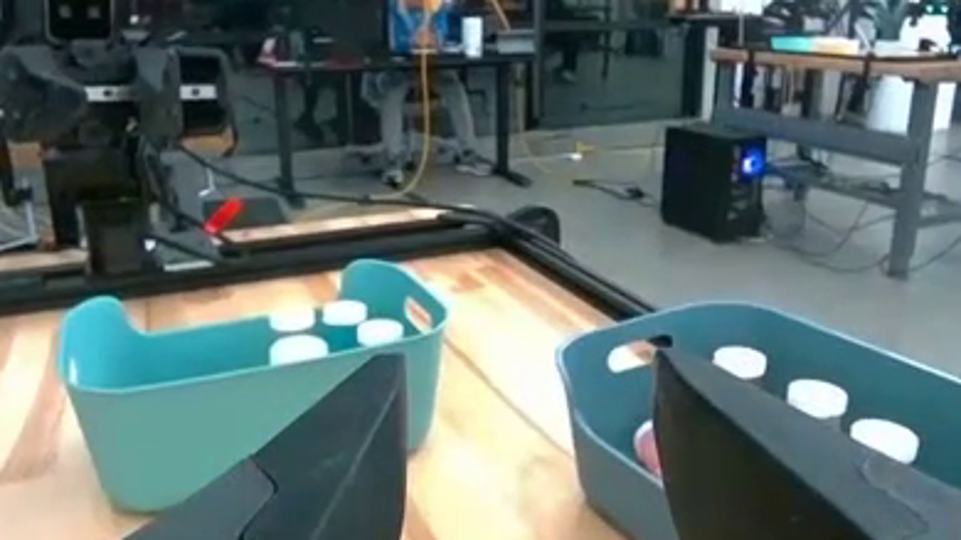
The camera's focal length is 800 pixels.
My fingers vs the teal bin located at (x=183, y=400): how far apart, left to right? (in centimetres) Return JSON. Use signs: + is right.
=> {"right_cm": -14.5}
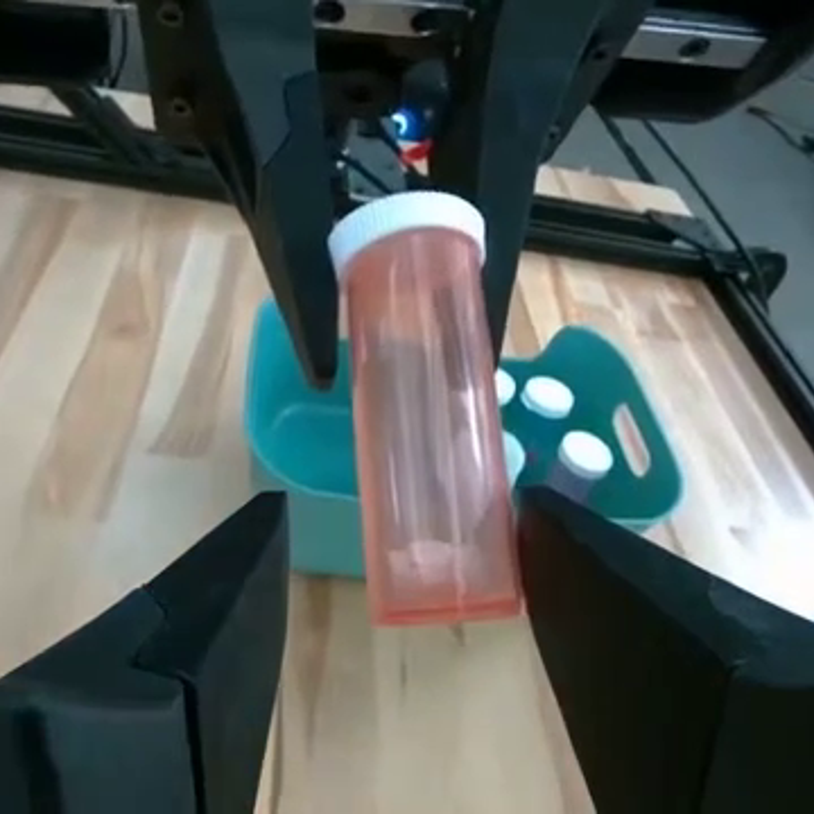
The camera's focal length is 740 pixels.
My fingers vs the teal bin located at (x=299, y=419): how far apart, left to right? (in centimetres) Return JSON. Positive means right.
=> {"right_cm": -3.9}
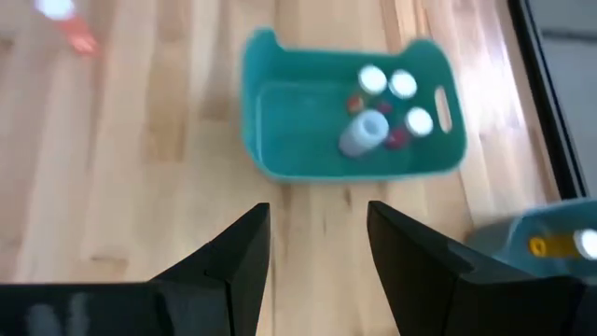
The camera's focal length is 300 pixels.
My fingers vs the teal bin located at (x=299, y=82): how far apart, left to right? (in centimetres) Return JSON. Use signs: + is right.
=> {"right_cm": -0.8}
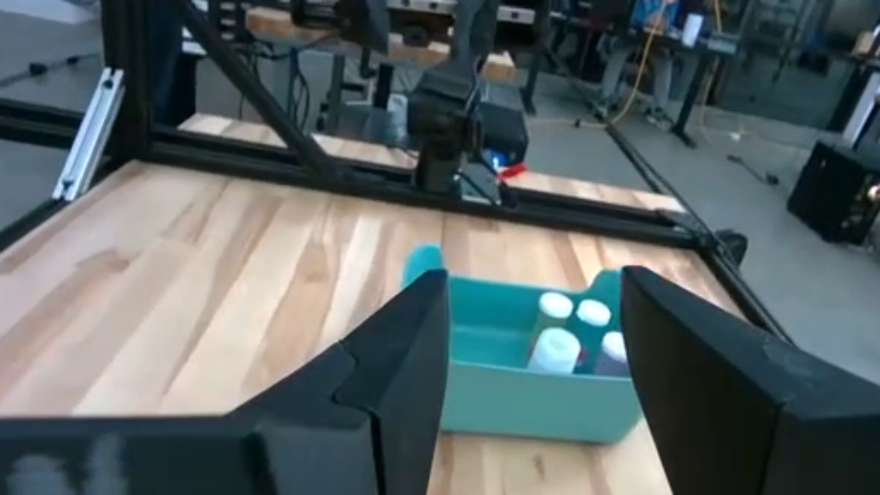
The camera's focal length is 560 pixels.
My fingers vs the white cap located at (x=555, y=305): how far apart, left to right? (in centimetres) Return JSON. Positive means right.
=> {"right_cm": 3.9}
